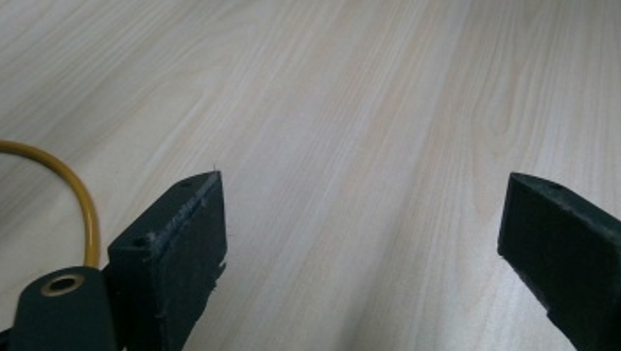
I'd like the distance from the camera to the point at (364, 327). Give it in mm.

It's roughly 150 mm from the lens.

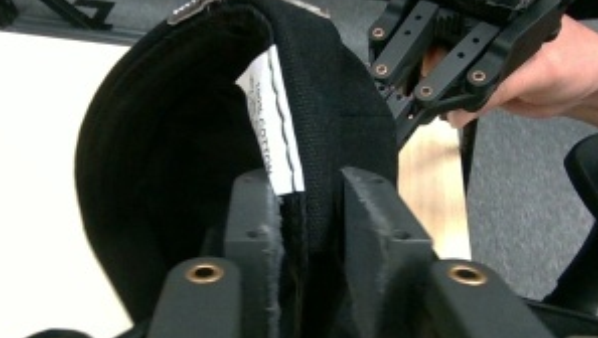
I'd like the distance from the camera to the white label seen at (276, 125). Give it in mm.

It's roughly 96 mm from the lens.

